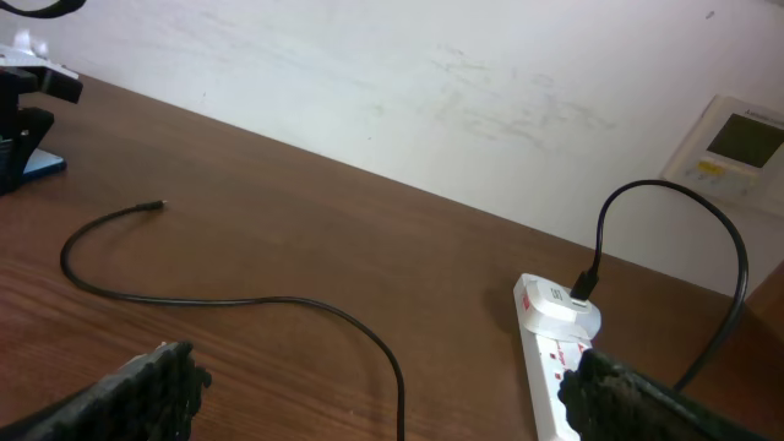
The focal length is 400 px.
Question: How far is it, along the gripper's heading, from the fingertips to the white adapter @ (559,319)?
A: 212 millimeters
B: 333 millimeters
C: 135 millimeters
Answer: A: 212 millimeters

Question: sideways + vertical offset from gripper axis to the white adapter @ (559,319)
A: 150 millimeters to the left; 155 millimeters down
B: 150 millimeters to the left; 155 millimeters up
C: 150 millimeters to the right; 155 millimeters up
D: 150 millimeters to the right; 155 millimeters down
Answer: D: 150 millimeters to the right; 155 millimeters down

